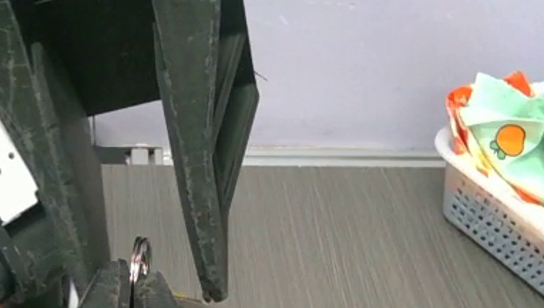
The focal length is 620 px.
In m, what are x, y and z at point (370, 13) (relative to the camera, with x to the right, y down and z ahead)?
(0.109, -0.161, 0.770)

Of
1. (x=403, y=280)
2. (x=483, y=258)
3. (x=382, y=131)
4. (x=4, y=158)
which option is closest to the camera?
(x=4, y=158)

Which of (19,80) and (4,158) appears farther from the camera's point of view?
(4,158)

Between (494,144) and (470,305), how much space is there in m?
0.167

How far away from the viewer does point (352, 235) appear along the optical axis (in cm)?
71.3

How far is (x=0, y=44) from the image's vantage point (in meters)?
0.144

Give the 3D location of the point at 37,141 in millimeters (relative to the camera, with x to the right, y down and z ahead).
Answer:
(-59, -3, 150)

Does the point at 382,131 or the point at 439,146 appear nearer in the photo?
the point at 439,146

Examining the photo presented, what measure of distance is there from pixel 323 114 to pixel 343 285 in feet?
0.905

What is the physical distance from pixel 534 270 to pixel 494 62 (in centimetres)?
28.7

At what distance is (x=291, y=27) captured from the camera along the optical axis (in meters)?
0.762

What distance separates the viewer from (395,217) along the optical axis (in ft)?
2.454

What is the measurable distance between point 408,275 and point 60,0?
1.898ft

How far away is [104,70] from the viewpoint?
18.9 centimetres

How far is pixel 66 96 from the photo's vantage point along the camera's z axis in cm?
16.8

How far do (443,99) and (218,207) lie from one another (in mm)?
757

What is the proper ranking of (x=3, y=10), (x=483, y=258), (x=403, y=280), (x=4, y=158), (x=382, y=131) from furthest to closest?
1. (x=382, y=131)
2. (x=483, y=258)
3. (x=403, y=280)
4. (x=4, y=158)
5. (x=3, y=10)

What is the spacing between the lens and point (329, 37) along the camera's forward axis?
2.564ft

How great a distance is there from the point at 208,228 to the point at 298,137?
0.727 meters

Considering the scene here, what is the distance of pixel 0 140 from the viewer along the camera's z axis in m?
0.451

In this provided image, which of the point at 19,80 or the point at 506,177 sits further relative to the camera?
the point at 506,177

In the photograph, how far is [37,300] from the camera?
1.653ft

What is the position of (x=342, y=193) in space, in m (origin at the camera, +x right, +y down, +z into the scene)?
(0.080, 0.048, 0.766)
